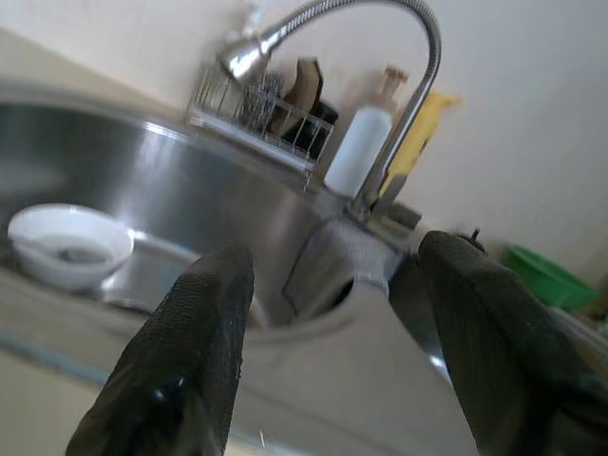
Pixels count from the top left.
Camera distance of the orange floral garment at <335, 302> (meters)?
I'd need a view that shows the orange floral garment, and this one doesn't.
Would you say the bowl at <66, 245> lies more than 0.23 meters from where the camera is?
Yes.
